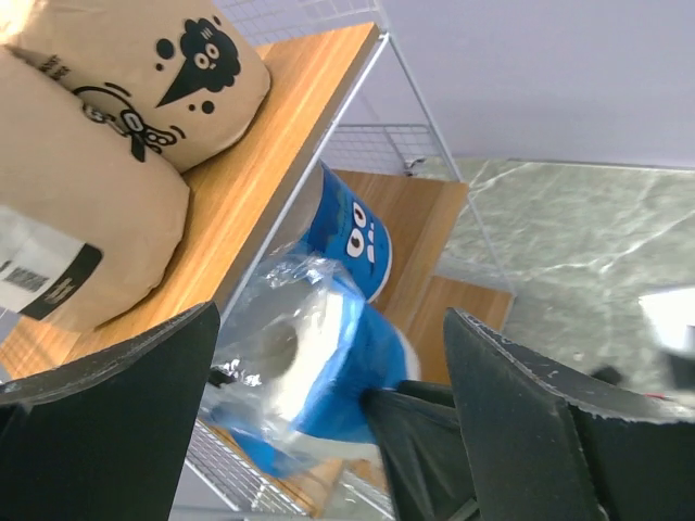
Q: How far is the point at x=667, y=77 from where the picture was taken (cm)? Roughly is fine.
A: 45 cm
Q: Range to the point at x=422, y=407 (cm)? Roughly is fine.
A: 20 cm
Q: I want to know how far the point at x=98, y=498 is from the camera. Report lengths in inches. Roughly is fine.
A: 3 in
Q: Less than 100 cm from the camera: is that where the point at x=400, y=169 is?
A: yes
